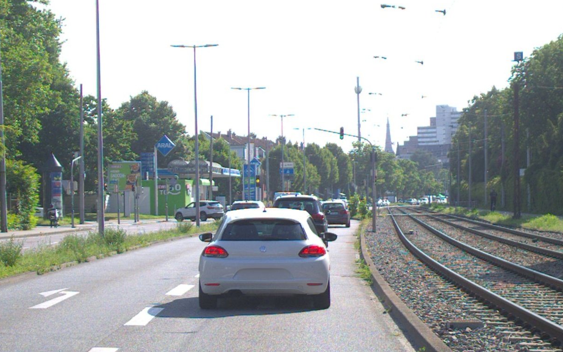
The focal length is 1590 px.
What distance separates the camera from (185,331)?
18.7 metres

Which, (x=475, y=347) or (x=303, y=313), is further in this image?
(x=303, y=313)

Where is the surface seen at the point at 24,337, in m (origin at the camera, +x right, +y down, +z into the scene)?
(-2.88, 1.80, 17.79)

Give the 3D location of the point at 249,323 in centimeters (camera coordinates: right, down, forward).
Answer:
(-41, 185, 2016)

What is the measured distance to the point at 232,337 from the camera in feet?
58.0

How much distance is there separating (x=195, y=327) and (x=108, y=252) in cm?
2391

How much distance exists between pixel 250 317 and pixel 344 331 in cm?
238

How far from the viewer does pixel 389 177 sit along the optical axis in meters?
68.5

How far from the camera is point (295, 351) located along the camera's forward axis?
635 inches

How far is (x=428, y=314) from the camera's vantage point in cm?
2058

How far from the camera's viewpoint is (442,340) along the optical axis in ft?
52.5

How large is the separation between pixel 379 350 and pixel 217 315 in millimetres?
4855

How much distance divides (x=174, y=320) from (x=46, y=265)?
13.7m

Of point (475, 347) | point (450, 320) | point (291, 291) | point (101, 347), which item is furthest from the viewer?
point (291, 291)

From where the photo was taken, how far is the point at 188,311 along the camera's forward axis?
22.1m

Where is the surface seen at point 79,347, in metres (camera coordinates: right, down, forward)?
(-2.10, 1.77, 16.52)

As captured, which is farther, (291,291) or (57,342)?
(291,291)

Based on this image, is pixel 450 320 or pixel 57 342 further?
pixel 450 320

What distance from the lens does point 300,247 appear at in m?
20.6

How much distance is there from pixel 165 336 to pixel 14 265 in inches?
494

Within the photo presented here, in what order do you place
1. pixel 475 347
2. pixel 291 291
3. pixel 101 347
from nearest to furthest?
pixel 475 347 → pixel 101 347 → pixel 291 291

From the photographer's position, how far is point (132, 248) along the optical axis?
150 feet

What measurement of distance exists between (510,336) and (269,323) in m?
4.39
